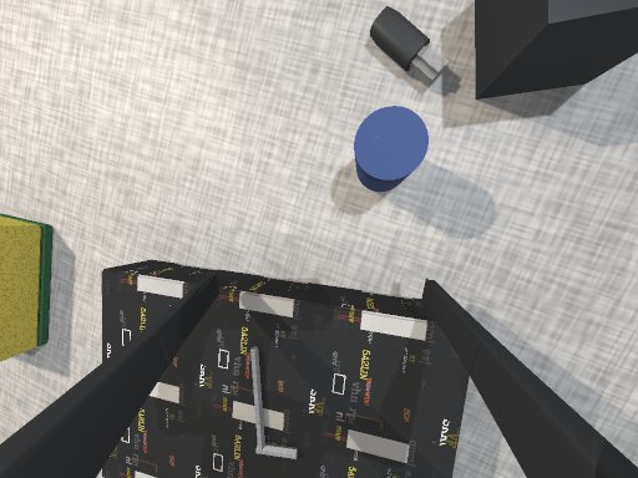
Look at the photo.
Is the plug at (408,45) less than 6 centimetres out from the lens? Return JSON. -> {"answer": false}
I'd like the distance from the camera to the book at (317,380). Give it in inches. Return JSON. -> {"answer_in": 4.8}
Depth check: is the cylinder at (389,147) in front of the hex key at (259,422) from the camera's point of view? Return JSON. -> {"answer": true}
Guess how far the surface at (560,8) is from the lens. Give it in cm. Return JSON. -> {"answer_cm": 7.7}
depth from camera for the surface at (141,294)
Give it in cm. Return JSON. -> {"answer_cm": 13.7}
